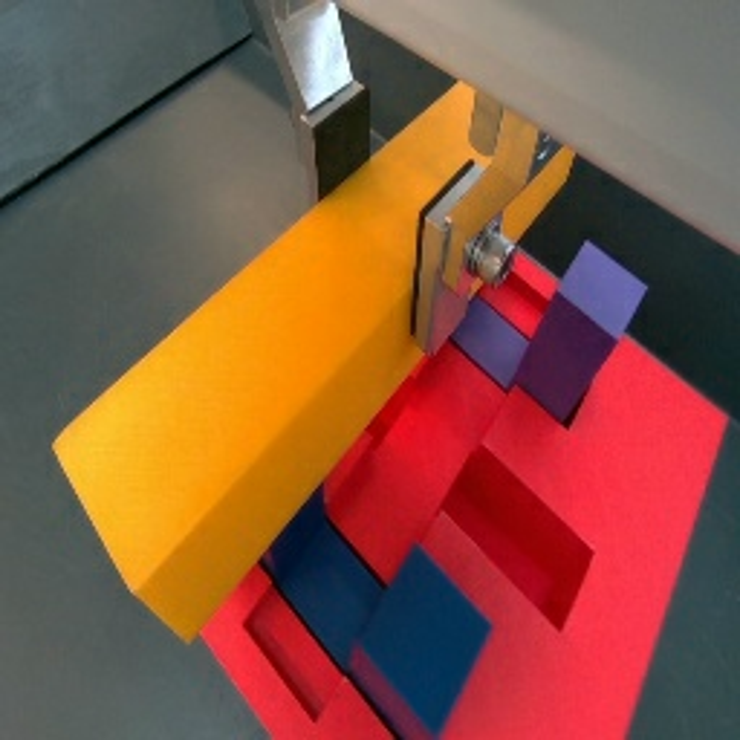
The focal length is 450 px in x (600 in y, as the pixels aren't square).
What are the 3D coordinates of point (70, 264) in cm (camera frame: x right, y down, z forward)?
(-20.7, -5.6, 31.7)

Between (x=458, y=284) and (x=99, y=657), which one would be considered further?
(x=99, y=657)

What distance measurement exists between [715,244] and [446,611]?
0.253 meters

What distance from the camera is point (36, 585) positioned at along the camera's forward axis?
0.232 meters

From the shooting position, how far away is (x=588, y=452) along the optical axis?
0.222 m

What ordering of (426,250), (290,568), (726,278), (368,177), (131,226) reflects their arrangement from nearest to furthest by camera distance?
(426,250) → (368,177) → (290,568) → (726,278) → (131,226)

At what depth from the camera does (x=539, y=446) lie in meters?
0.222

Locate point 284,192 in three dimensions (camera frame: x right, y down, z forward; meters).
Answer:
(-0.061, -0.106, 0.359)

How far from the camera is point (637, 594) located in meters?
0.195

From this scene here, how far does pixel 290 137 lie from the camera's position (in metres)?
0.385

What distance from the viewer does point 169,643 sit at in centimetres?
22.6

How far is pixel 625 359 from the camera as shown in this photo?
24.5 cm

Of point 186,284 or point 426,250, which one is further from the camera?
point 186,284

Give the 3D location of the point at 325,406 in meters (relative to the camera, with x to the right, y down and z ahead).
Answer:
(-0.009, 0.007, 0.112)

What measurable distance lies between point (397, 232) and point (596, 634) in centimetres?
15.5

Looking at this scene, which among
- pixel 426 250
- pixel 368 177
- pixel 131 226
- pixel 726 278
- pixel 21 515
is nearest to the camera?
pixel 426 250

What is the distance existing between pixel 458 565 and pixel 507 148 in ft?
0.463

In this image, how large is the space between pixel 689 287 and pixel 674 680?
0.176 metres

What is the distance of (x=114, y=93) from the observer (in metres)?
0.373

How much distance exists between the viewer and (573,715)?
6.89 inches

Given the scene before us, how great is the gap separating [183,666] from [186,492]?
0.167 meters

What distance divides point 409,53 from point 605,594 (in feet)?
0.973

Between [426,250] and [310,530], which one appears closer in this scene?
[426,250]
